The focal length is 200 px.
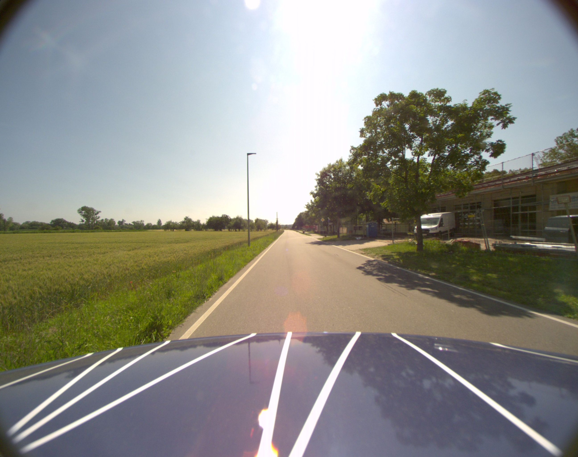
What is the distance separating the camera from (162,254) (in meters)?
9.87

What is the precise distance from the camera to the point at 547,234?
10.5 metres

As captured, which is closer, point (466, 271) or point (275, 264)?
point (466, 271)

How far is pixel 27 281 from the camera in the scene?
5.12 m

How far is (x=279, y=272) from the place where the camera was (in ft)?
26.3

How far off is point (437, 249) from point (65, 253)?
2015cm

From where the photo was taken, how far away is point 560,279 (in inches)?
208

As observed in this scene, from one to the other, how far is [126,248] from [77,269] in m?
8.47

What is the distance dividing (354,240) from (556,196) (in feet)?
49.9

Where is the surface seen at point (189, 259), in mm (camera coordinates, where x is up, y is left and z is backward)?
(-1301, 4548, -9140)

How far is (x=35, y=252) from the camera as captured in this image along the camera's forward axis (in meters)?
12.2

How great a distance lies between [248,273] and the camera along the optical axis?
7838mm

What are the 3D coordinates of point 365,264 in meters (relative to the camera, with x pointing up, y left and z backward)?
(-1.57, -3.48, -9.37)

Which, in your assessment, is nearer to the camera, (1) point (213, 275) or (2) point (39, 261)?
(1) point (213, 275)

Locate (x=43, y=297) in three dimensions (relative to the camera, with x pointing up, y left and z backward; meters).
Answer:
(-1.31, 4.88, -4.01)

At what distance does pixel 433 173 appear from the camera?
9.82 metres

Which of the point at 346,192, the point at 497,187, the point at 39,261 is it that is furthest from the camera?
the point at 346,192

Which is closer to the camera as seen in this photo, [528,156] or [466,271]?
[466,271]

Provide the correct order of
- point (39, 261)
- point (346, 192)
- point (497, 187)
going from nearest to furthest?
1. point (39, 261)
2. point (497, 187)
3. point (346, 192)

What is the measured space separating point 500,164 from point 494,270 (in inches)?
637

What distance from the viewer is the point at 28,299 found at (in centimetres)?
381

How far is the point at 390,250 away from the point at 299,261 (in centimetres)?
661

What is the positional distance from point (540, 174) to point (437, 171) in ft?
38.1
